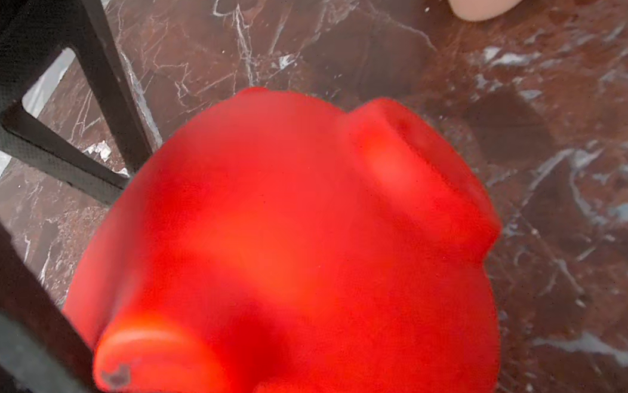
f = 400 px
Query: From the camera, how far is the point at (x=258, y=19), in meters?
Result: Roughly 0.28 m.
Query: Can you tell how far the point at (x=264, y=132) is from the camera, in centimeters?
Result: Roughly 9 cm.
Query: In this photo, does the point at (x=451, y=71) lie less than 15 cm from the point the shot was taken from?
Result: No.
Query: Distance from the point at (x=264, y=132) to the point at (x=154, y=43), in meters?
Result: Roughly 0.32 m.
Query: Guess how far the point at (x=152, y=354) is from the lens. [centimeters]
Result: Roughly 6 cm.
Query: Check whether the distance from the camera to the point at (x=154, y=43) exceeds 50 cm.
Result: No.
